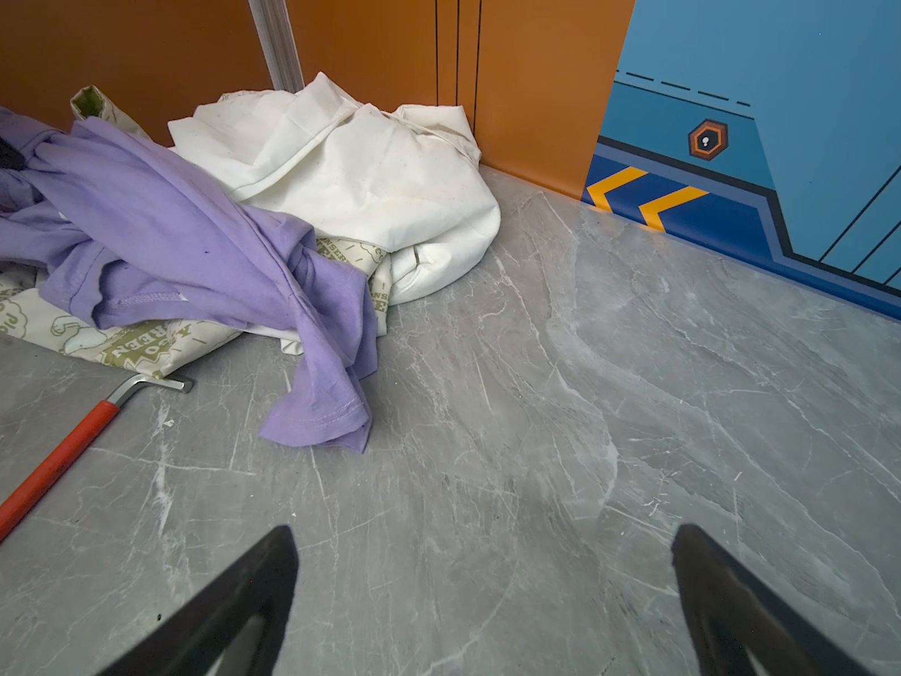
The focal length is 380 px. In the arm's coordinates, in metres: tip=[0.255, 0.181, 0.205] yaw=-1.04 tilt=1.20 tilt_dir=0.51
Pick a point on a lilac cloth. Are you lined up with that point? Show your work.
Lilac cloth: pixel (154, 249)
Where the gripper would land, going straight down: (463, 633)
Error right in the picture: about -0.244 m
Error up in the picture: about 0.212 m
Picture right, in the arm's axes = (cos(yaw), sin(yaw)) = (cos(-1.04), sin(-1.04)) = (0.506, -0.862)
Picture up, in the arm's axes = (-sin(yaw), cos(yaw)) = (0.862, 0.506)
Move = error right * picture right + error up * picture up = -0.244 * (0.506, -0.862) + 0.212 * (0.862, 0.506) = (0.059, 0.318) m
New position = tip + move = (0.255, 0.181) + (0.059, 0.318) = (0.314, 0.499) m
Length of the move = sqrt(0.059^2 + 0.318^2) = 0.323 m
Lined up (within 0.02 m)? 0.323 >= 0.02, so no
